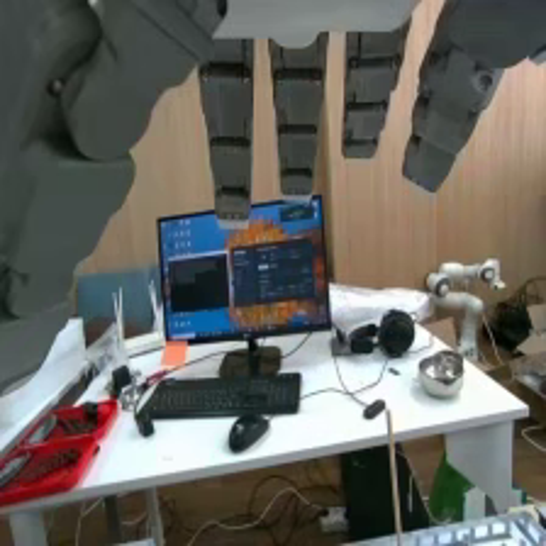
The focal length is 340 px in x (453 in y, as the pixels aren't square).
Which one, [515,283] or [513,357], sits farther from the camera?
[515,283]

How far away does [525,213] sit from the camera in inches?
111.79

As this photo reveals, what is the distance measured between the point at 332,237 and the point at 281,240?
5.354 ft

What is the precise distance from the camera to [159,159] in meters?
2.618

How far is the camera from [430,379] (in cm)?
83.4

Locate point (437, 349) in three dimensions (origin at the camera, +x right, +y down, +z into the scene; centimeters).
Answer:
(51.0, 18.6, 105.4)

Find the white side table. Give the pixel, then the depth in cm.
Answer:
(347, 408), 84.4 cm

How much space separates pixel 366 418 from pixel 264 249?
0.493 meters

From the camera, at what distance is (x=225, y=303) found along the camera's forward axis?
108.9 cm

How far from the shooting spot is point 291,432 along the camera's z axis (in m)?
0.784

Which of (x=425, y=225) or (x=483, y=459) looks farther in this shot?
(x=425, y=225)

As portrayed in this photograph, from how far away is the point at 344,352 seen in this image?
3.659 feet

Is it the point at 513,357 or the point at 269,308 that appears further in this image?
the point at 513,357

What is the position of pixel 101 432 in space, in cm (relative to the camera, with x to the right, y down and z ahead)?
(-44.2, 30.6, 83.6)

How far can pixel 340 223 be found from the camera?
2.623m

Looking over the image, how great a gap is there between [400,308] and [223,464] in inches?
29.44

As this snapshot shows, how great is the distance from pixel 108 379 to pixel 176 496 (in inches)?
35.35

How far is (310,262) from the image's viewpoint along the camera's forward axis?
3.488ft
